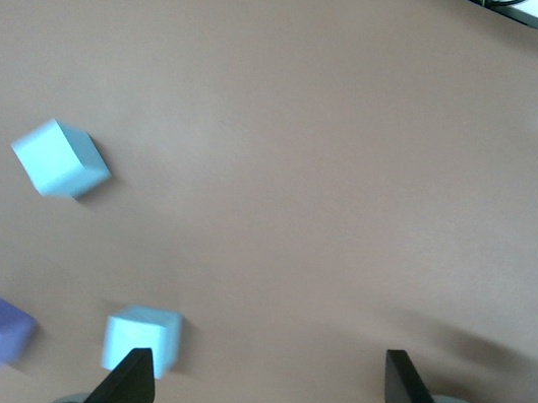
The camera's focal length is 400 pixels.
width across the light-blue foam cube located at (63,163) - 8.3 centimetres
